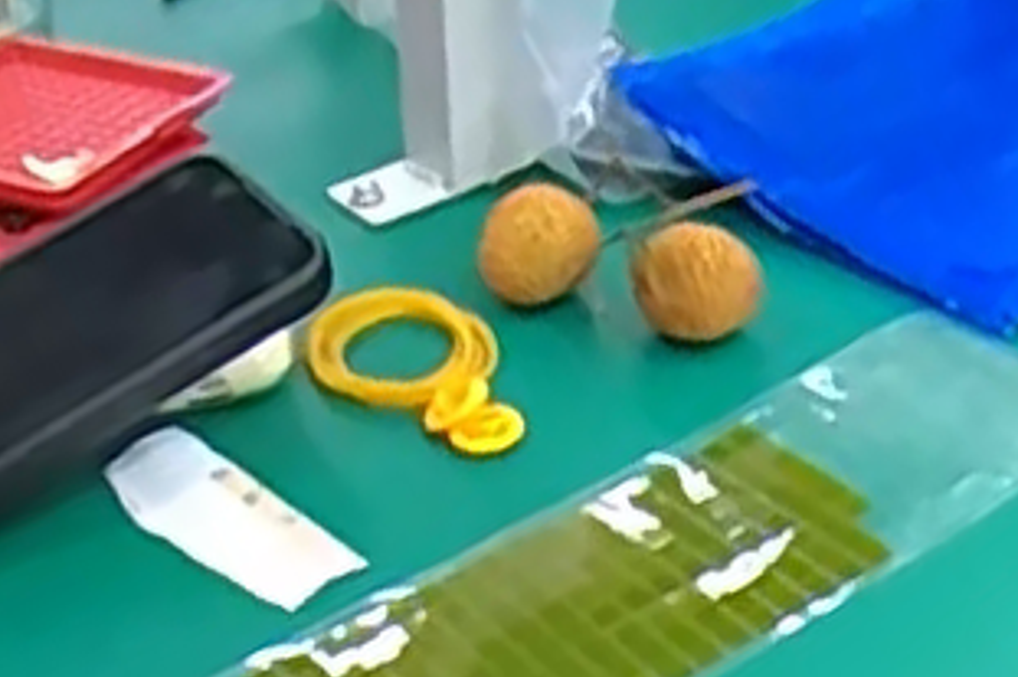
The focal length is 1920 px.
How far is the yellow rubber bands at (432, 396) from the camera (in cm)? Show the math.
Endpoints: (305, 326), (526, 431)
True size: about 7.1 cm
Size in the image = sqrt((526 - 305)^2 + (431 - 326)^2) = 245 px
Depth = focal length * true size / size in the image = 1920 * 7.1 / 245 = 55.6 cm
